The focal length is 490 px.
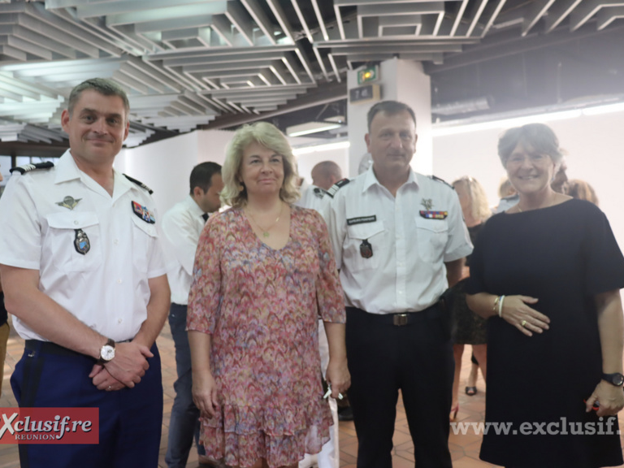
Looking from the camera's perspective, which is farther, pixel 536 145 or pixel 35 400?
pixel 536 145

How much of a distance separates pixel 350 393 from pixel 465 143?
5897 mm

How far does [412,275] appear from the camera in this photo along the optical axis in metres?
2.09

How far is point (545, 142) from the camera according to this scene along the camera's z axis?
72.7 inches

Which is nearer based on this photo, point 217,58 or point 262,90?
point 217,58

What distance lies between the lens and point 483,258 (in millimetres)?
1990

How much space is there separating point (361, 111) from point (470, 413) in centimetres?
338

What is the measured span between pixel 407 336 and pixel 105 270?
1.20 meters

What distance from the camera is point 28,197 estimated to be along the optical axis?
148cm

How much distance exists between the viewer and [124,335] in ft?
5.22

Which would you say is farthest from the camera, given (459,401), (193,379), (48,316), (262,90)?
(262,90)

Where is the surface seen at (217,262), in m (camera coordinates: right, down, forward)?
(-0.33, 0.10, 1.69)

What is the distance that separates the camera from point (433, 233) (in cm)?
215

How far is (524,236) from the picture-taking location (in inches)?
72.3

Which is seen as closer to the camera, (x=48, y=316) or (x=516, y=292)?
(x=48, y=316)

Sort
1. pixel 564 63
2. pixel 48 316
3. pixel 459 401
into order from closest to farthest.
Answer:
pixel 48 316
pixel 459 401
pixel 564 63

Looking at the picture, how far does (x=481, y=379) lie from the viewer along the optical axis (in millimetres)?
4532

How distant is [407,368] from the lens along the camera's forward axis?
2026 mm

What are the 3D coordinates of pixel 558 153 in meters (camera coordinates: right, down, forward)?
(0.94, -0.31, 1.87)

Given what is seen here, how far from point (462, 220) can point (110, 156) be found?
1554 millimetres

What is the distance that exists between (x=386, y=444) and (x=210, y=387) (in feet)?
2.84

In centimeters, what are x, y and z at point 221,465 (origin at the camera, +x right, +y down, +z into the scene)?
(-39, 100, 209)

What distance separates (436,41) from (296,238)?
3.75 metres
